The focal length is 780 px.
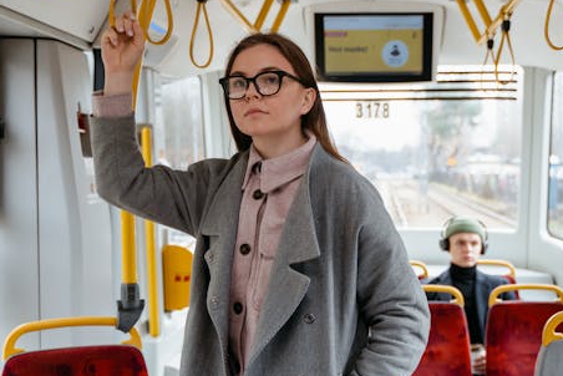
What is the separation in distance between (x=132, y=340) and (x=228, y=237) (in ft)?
2.68

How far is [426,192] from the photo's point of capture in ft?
24.5

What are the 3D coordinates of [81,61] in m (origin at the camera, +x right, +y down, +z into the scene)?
(-0.87, -0.55, 3.40)

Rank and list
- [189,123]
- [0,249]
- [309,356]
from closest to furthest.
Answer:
[309,356]
[0,249]
[189,123]

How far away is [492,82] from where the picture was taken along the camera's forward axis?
674cm

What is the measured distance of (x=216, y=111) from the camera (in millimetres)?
6531

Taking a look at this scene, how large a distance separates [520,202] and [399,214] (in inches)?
43.4

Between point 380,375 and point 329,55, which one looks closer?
point 380,375

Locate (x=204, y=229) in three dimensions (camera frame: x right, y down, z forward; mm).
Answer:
(-156, 85, 1576)

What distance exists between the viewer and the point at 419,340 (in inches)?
60.5

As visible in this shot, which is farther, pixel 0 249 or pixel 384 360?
pixel 0 249

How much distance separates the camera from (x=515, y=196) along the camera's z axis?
7.21 meters

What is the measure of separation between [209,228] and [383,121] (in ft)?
19.3

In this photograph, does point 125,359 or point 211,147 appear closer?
point 125,359

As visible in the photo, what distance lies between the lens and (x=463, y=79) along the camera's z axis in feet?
21.9

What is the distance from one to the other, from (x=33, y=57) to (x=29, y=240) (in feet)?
2.47

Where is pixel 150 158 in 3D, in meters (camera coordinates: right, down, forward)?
(-0.65, -0.14, 3.85)

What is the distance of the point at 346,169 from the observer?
1574 mm

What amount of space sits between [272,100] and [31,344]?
6.91 feet

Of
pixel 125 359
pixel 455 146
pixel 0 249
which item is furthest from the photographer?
pixel 455 146

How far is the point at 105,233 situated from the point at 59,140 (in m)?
0.59

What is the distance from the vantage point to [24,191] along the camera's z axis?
3214mm

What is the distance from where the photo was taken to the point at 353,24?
487 cm
